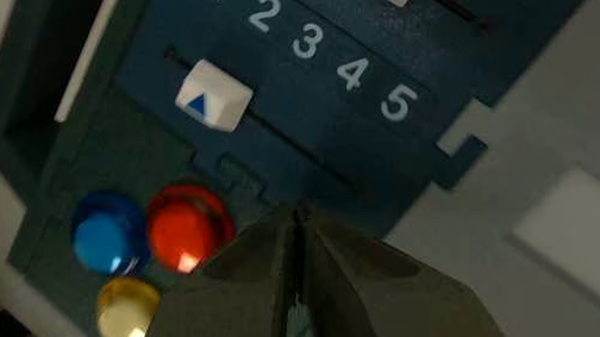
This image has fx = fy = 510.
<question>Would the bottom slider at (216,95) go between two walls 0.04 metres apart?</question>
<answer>Yes</answer>
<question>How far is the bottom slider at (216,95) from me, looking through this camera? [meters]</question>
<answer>0.142 metres</answer>
